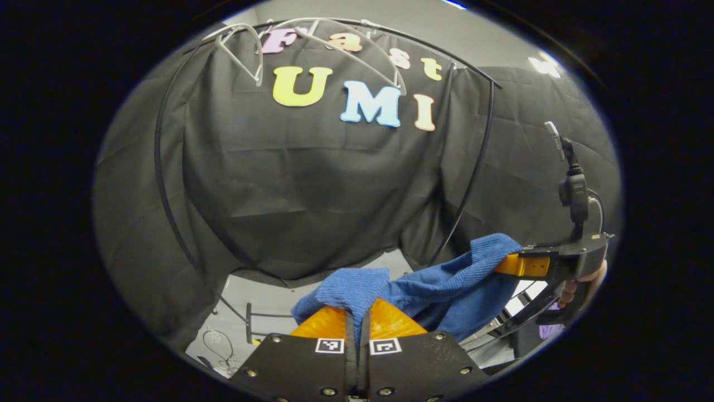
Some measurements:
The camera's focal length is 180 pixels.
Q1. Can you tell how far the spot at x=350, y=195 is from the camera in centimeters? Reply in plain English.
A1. The distance between the lens and the spot at x=350, y=195 is 101.6 centimetres.

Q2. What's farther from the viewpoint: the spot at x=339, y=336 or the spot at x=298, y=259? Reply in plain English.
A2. Looking at the spot at x=339, y=336 and the spot at x=298, y=259, the one further back is the spot at x=298, y=259.

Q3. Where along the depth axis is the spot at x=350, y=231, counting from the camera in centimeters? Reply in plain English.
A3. In this image, the depth of the spot at x=350, y=231 is roughly 113.4 centimetres.

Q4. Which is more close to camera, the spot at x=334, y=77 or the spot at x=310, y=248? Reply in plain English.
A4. Looking at the spot at x=334, y=77 and the spot at x=310, y=248, the camera sits closer to the spot at x=334, y=77.

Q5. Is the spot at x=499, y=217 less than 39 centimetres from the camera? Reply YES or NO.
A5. NO

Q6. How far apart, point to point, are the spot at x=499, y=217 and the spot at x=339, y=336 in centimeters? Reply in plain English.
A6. The distance from the spot at x=499, y=217 to the spot at x=339, y=336 is 123.0 centimetres.

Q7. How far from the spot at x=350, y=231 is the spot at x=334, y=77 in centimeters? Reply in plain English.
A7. distance from the spot at x=334, y=77 to the spot at x=350, y=231 is roughly 107.7 centimetres

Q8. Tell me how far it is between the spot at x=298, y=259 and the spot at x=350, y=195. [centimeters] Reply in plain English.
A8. Measured point to point, the spot at x=298, y=259 and the spot at x=350, y=195 are 61.0 centimetres apart.

